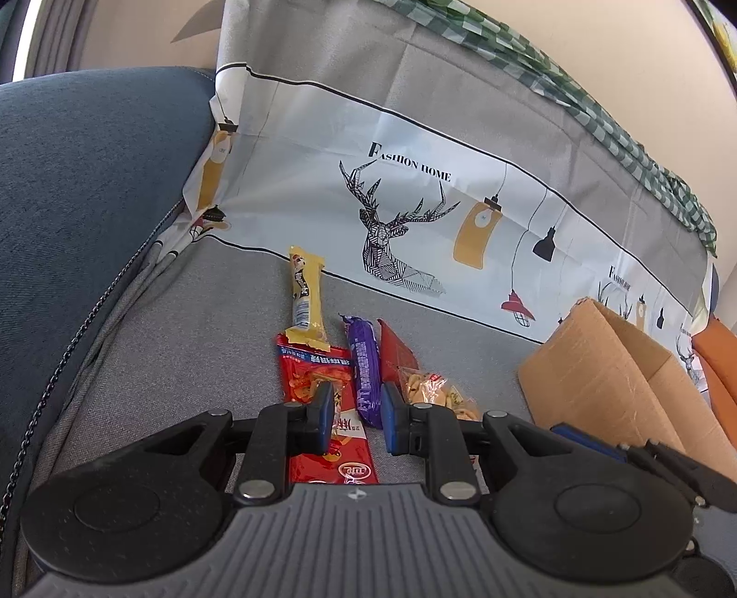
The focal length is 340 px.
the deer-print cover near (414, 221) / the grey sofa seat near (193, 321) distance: 0.35 m
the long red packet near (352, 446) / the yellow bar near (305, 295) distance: 0.14 m
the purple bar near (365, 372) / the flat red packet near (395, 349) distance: 0.04 m
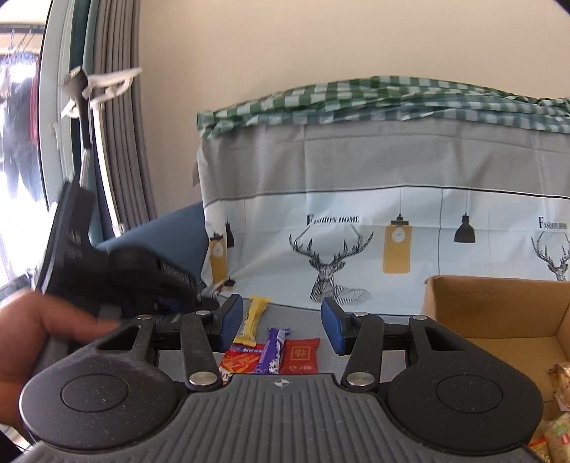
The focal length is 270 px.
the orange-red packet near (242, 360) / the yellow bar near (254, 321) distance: 0.08 m
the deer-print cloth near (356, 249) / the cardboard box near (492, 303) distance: 0.32 m
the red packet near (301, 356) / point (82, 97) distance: 0.85 m
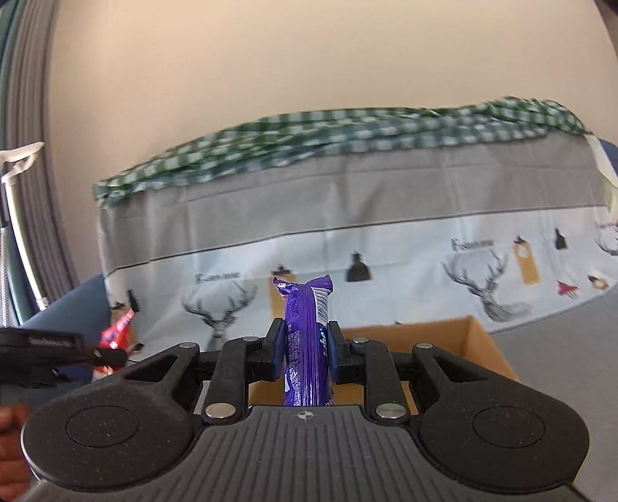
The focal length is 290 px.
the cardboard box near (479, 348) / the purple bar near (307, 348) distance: 0.30 m
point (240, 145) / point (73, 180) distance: 0.73 m
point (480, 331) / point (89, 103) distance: 1.25 m
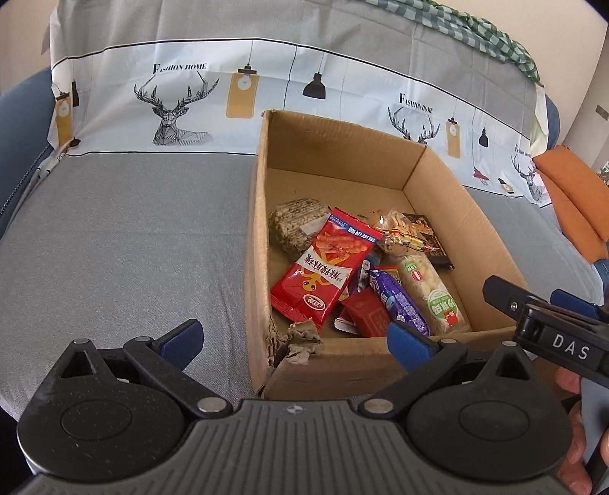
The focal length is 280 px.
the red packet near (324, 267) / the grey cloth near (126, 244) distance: 0.25 m
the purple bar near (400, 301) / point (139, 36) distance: 0.69 m
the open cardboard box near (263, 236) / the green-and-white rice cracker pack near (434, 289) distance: 0.21 m
